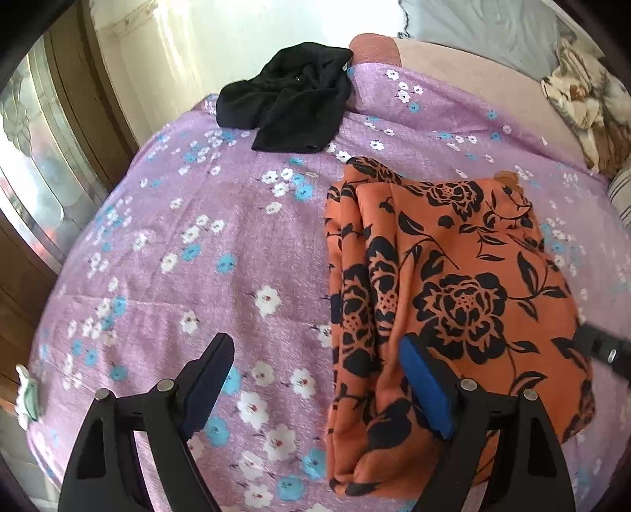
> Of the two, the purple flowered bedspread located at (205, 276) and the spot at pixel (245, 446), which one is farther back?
The purple flowered bedspread located at (205, 276).
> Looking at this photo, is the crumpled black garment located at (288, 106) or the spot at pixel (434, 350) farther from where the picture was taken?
The crumpled black garment located at (288, 106).
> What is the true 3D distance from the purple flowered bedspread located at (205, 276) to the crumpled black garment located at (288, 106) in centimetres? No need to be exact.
30 centimeters.
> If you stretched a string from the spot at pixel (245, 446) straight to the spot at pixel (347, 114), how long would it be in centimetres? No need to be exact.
49 centimeters.
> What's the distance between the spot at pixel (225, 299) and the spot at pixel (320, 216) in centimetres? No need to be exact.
13 centimeters.
